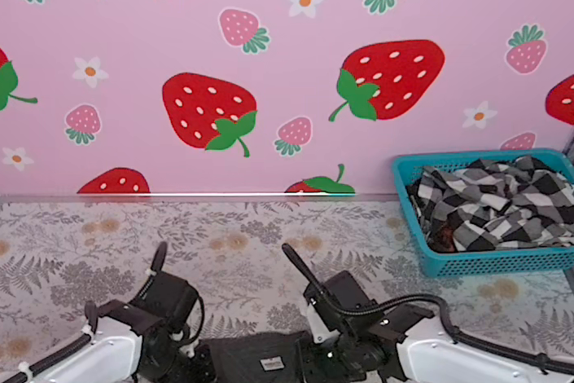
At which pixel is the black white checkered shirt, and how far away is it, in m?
(465, 207), 1.079 m
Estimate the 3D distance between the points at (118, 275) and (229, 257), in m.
0.21
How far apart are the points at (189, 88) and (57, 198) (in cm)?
39.6
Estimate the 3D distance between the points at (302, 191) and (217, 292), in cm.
33.1
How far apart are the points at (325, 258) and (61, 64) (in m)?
0.59
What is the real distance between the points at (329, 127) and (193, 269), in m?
0.38
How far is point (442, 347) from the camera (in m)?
0.61
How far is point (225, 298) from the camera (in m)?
1.08
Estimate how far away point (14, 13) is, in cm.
95.0
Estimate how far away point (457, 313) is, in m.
1.06
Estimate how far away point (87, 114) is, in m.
1.12
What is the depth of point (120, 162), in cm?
120.3
